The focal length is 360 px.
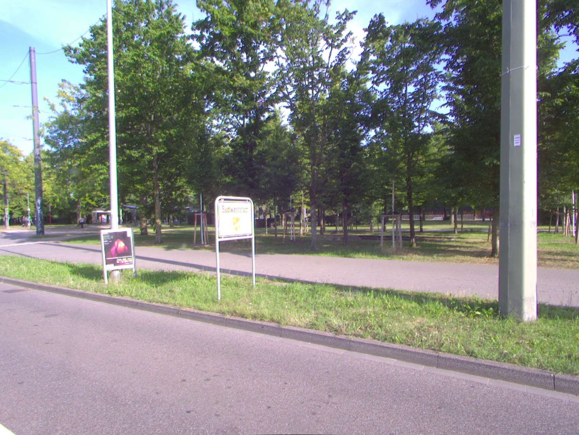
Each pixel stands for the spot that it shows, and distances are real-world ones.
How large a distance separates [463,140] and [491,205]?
1840 millimetres

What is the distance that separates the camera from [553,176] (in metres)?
8.26

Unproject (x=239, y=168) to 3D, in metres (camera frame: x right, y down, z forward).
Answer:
(-1.93, -1.80, 13.83)

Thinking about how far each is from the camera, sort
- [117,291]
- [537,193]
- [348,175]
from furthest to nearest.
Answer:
[348,175] → [117,291] → [537,193]

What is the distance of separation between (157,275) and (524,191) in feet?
24.6

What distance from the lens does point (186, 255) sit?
12.4 m

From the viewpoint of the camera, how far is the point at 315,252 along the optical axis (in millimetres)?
12395

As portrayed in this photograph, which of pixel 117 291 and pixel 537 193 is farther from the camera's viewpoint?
pixel 117 291

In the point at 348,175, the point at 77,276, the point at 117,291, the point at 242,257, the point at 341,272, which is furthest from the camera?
the point at 348,175

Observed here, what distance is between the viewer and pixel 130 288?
721cm

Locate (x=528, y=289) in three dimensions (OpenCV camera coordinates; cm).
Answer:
(305, 89, 449)

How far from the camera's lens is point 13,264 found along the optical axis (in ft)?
37.1

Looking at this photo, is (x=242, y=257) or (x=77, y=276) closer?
(x=77, y=276)

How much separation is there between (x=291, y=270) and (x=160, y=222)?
1142 cm

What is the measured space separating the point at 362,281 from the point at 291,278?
4.97 feet

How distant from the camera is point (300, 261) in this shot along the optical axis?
10.2m

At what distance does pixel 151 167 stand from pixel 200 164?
358 cm

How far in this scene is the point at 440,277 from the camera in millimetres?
7391

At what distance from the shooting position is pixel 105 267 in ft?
32.1

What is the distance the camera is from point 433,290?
6.40 m

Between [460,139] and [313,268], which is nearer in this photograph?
[313,268]

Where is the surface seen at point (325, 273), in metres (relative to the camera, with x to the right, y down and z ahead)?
(0.85, 1.27, 8.31)

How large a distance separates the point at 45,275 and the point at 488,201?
11.9 metres
